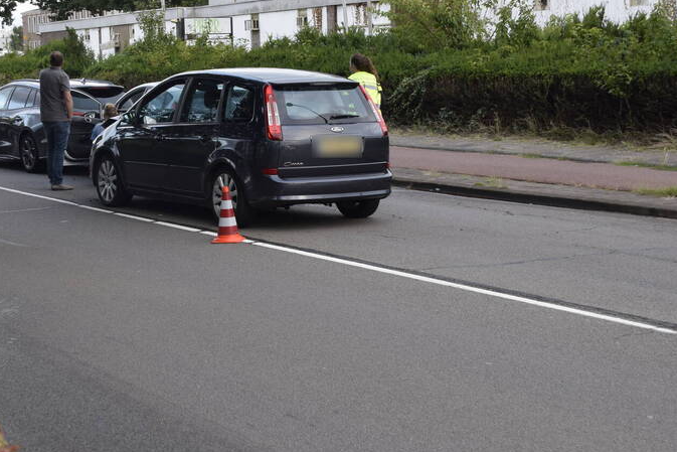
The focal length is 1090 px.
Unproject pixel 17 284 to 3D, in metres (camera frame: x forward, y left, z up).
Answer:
(8.49, 2.53, -0.46)

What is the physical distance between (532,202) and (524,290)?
18.6 ft

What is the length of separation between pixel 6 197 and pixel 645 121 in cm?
1023

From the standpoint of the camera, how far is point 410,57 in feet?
75.3

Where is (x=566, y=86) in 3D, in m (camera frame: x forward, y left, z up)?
(19.00, -3.95, 2.43)

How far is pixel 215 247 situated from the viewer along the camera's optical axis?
10.2 metres

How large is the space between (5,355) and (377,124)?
5.77 metres

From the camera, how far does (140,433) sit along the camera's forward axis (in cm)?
502

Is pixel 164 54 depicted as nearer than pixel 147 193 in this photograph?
No

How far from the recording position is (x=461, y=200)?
14.0m

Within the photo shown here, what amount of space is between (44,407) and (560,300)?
3865 mm

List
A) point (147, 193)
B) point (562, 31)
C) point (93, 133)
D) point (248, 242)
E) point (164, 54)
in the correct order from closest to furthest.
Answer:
point (248, 242) < point (147, 193) < point (93, 133) < point (562, 31) < point (164, 54)

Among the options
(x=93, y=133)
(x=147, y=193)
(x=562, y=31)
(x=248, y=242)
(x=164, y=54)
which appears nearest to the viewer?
(x=248, y=242)

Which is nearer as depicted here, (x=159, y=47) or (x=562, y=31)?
(x=562, y=31)

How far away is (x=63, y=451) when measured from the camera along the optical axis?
188 inches

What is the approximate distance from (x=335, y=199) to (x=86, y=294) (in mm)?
3606

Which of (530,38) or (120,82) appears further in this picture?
(120,82)

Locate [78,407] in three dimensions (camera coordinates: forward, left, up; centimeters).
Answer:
(541, 130, -91)

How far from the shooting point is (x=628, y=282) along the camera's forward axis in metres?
8.42

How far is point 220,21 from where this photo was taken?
47.4 m

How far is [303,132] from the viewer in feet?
35.5

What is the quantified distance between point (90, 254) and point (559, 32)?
47.0 feet

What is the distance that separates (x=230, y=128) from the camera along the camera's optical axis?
11.1 meters
